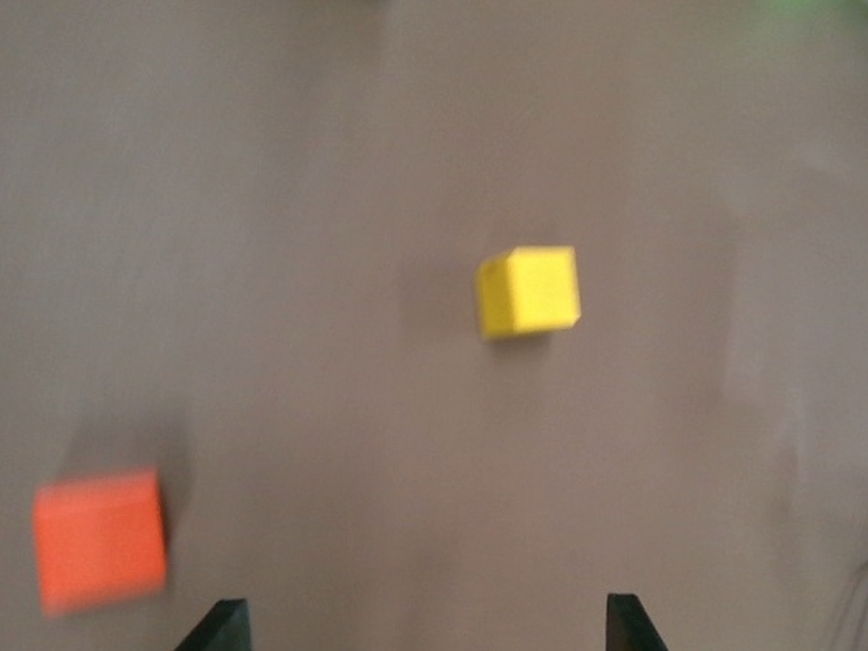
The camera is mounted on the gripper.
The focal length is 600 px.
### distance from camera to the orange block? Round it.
0.28 m

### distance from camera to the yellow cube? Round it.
0.40 m

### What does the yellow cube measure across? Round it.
0.07 m

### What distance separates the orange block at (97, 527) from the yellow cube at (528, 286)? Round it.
0.28 m

